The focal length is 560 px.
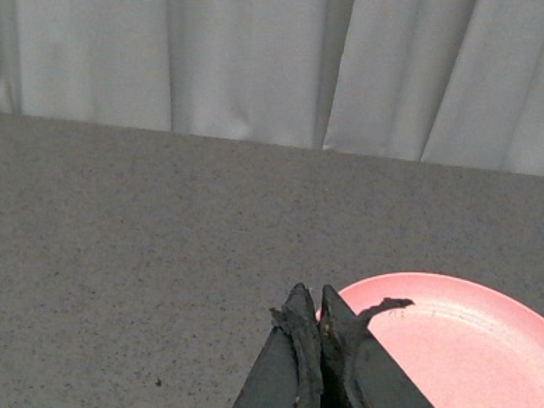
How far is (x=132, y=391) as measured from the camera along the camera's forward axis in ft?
1.32

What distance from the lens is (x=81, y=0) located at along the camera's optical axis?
648 millimetres

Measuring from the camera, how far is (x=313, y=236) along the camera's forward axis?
0.57 m

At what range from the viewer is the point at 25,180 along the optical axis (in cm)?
61.6

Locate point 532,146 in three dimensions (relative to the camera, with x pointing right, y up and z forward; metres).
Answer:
(0.323, 0.072, 0.701)

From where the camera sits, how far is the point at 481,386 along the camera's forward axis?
0.43 m

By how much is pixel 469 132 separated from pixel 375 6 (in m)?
0.20

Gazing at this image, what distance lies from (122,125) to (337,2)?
1.043 feet

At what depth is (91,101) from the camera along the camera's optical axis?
2.370 feet

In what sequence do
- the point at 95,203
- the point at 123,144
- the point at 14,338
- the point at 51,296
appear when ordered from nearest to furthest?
the point at 14,338 → the point at 51,296 → the point at 95,203 → the point at 123,144

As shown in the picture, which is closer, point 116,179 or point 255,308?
point 255,308

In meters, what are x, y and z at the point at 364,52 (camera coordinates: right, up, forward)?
(0.105, 0.173, 0.640)

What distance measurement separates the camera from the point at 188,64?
0.69 meters

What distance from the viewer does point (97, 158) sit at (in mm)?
665

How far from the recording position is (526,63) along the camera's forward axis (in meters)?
0.63

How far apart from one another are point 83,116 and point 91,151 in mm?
86

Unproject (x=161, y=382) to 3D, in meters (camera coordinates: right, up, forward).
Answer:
(-0.082, -0.133, 0.413)

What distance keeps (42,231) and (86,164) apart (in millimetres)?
130

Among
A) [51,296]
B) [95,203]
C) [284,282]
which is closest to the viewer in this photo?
[51,296]

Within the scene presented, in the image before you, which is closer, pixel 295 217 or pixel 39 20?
pixel 295 217

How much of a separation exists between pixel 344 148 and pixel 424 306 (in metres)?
0.29

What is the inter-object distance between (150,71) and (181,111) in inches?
2.56

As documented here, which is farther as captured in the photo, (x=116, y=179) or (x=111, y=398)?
(x=116, y=179)
